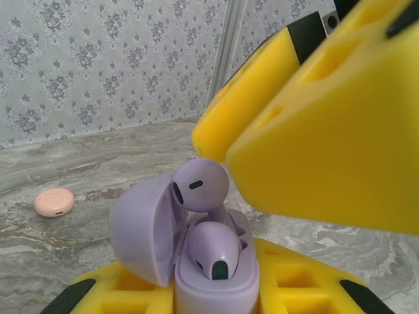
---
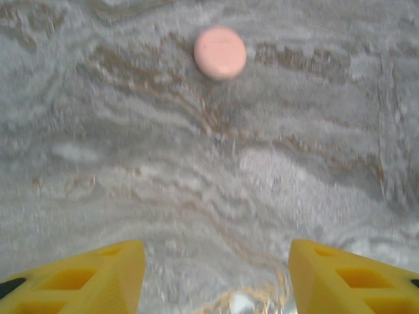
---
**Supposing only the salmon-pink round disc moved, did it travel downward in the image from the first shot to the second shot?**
no

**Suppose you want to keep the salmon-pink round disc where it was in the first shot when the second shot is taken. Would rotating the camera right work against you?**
no

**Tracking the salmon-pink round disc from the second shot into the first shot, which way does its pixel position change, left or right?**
left

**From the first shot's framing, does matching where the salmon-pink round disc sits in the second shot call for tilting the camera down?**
yes

